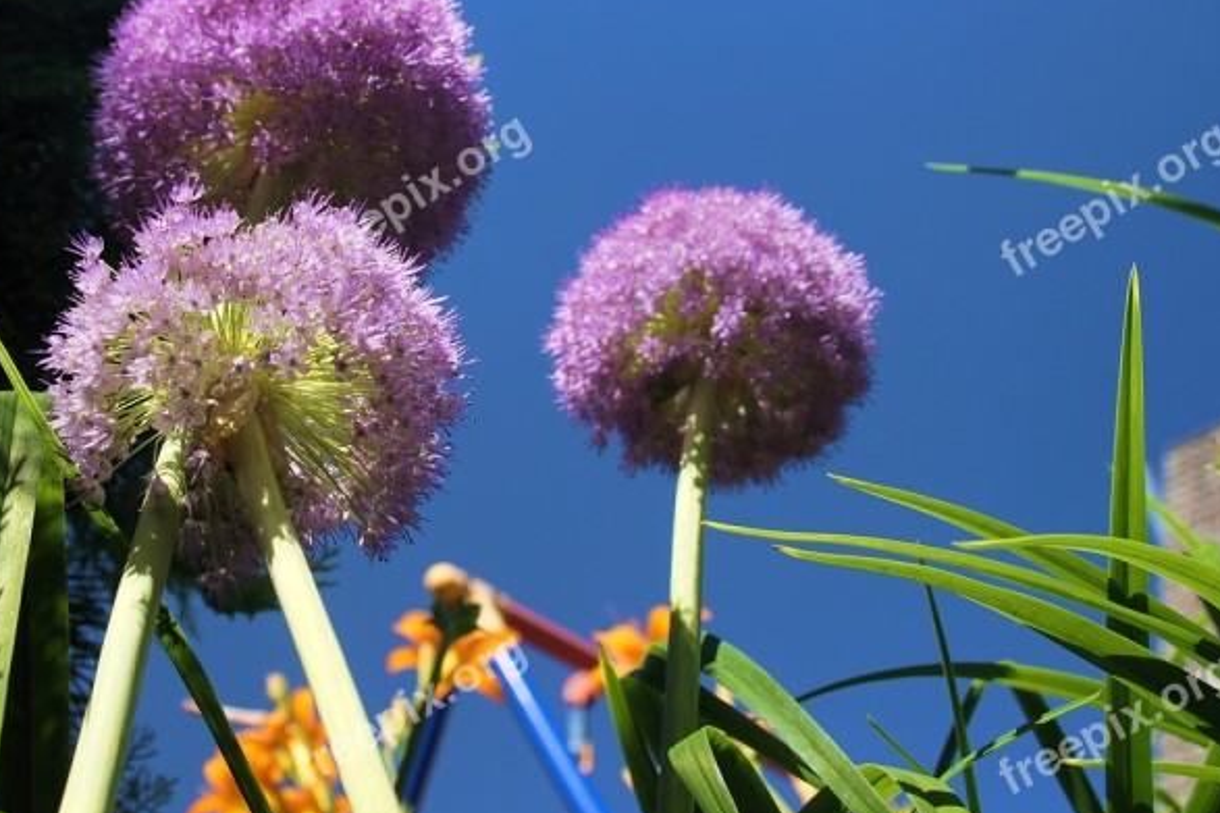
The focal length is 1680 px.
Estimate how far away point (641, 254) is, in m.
0.722
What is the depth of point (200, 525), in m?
0.508
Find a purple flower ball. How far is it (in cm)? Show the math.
Pixel: (262, 362)
Opposite edges: (63, 317), (449, 425)
Size in pixels = √((449 − 63)² + (425 − 317)²) = 401 px
Physical size ≈ 12.1 cm
Distance from the camera = focal length × physical size / size in pixels = 1680 × 12.1 / 401 = 50.7 cm
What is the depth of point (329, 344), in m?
0.508
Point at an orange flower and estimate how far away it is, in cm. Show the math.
Pixel: (618, 653)
Opposite edges: (566, 699), (709, 612)
Size in pixels = √((709 − 566)² + (699 − 612)²) = 167 px
Physical size ≈ 10.6 cm
Distance from the camera = focal length × physical size / size in pixels = 1680 × 10.6 / 167 = 106.6 cm
